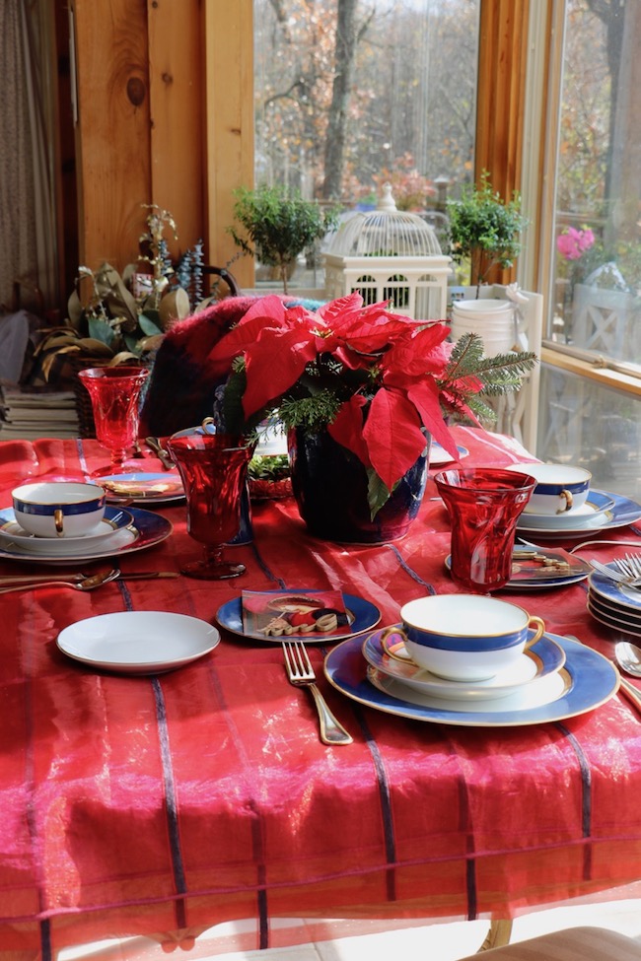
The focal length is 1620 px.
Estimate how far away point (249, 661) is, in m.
1.572
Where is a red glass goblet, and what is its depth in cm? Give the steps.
Location: (212, 497)
Endpoints: (209, 434), (216, 580)
Size in the image = sqrt((216 - 209)**2 + (580 - 434)**2) = 146 px
Physical size ~ 16.6 cm
Distance from the camera = focal length * physical size / size in the image = 1620 * 16.6 / 146 = 184.2 cm
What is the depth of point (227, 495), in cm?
183.5
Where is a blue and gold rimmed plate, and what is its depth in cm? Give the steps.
Location: (508, 711)
Endpoints: (327, 678), (614, 693)
Size in the image = sqrt((614 - 327)**2 + (693 - 678)**2) = 287 px
Physical size ~ 25.9 cm
Distance from the camera = focal length * physical size / size in the image = 1620 * 25.9 / 287 = 146.2 cm
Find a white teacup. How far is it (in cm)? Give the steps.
Location: (463, 636)
Endpoints: (381, 636), (542, 634)
Size in the image = sqrt((542 - 381)**2 + (636 - 634)**2) = 161 px
Physical size ~ 14.5 cm
Distance from the camera = focal length * physical size / size in the image = 1620 * 14.5 / 161 = 145.9 cm
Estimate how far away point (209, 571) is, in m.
1.853
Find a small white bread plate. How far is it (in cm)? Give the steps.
Location: (138, 641)
Endpoints: (57, 643), (219, 639)
Size in the image = sqrt((219 - 57)**2 + (643 - 639)**2) = 162 px
Physical size ~ 15.9 cm
Distance from the camera = focal length * physical size / size in the image = 1620 * 15.9 / 162 = 159.0 cm
